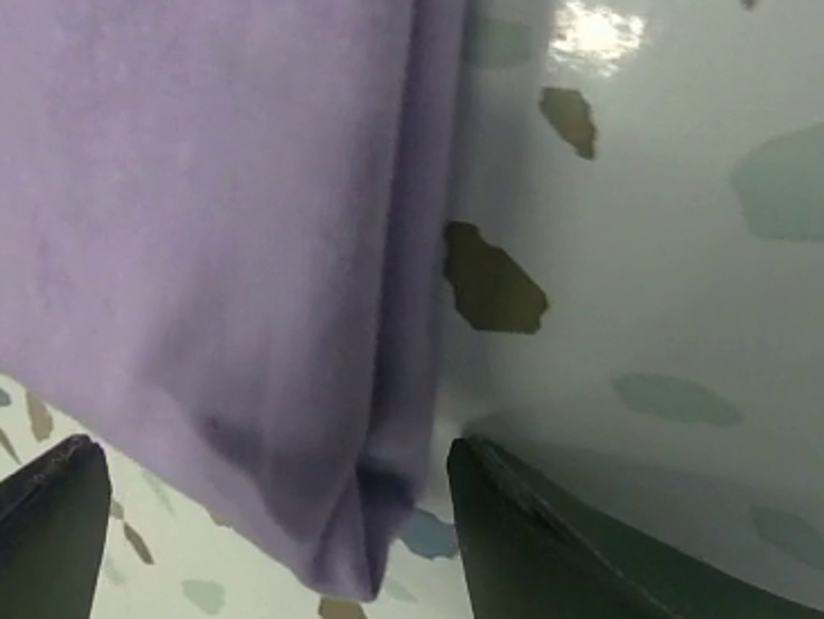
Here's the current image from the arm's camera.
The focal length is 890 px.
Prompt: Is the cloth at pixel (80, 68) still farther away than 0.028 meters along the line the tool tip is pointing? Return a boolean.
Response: true

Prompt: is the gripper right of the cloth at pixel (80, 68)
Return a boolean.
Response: true

